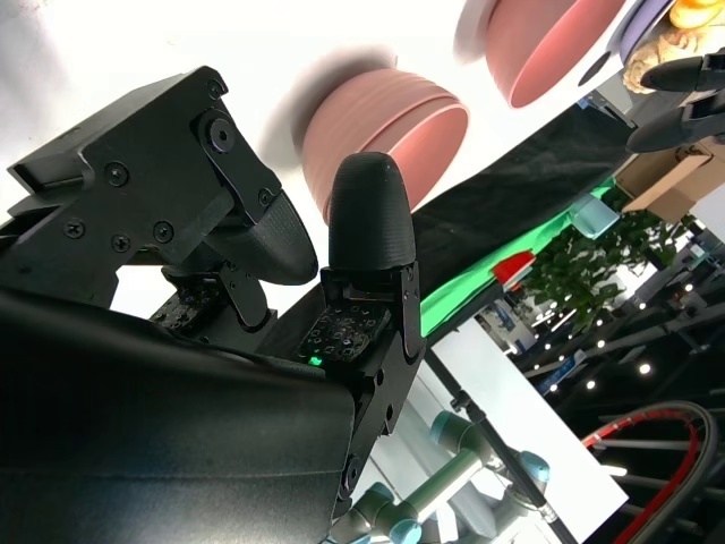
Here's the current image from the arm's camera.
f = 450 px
Judging from the image, how far is pixel (494, 402) from pixel (640, 332)? In m, please. -> Around 3.06 meters
What's the distance from my viewpoint to pixel (633, 316)? In m, please. -> Around 4.30 meters
Which is the closer of the two, pixel (607, 491) or pixel (557, 317)? -> Pixel (607, 491)
Give me the depth of pixel (494, 402). In m, please. -> Around 1.92 meters
please estimate depth for pixel (640, 332)
In m, please. -> Around 4.19 meters
Which of the two, pixel (271, 101) or pixel (606, 441), is further from the camera? -> Pixel (606, 441)
